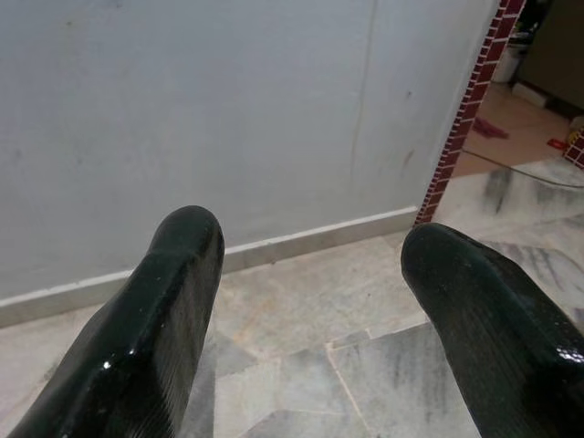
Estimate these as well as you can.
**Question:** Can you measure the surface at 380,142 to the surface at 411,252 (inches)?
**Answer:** Approx. 35.4 in

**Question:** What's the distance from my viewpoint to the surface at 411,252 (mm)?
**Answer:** Approx. 104 mm

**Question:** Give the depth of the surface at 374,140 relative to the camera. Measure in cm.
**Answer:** Approx. 94.5 cm

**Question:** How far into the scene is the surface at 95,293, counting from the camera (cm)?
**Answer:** Approx. 94.0 cm

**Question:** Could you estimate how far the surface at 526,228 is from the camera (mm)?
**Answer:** Approx. 1253 mm

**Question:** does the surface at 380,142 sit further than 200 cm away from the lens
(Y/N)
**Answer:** N

